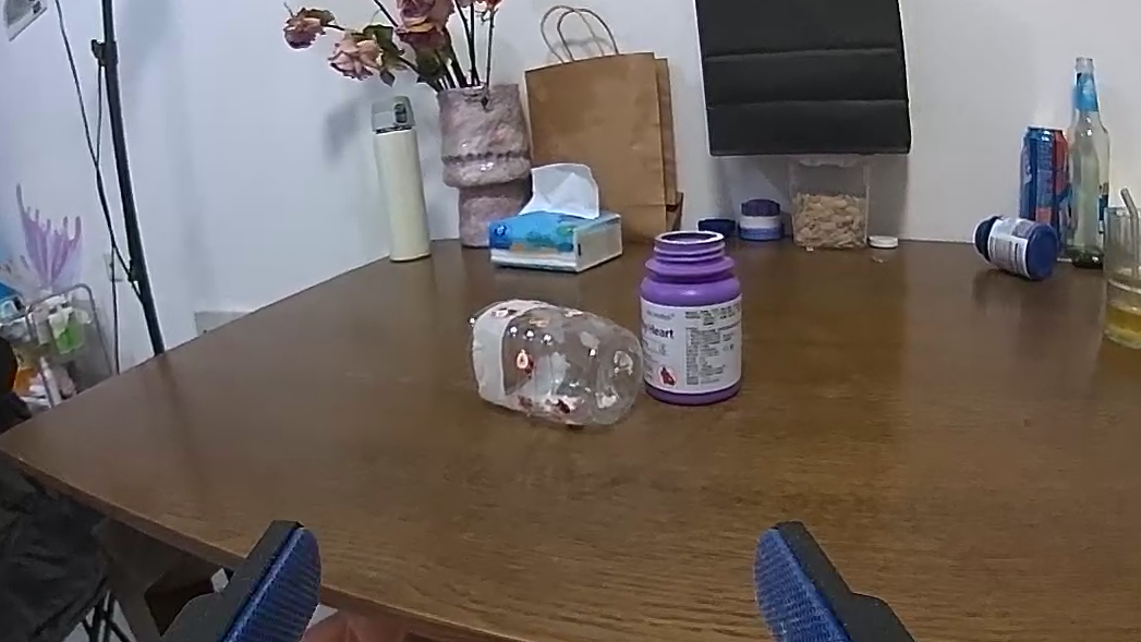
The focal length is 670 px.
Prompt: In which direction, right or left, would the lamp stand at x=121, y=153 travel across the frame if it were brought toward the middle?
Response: Right.

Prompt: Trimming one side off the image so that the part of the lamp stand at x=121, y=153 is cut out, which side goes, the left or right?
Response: Left.

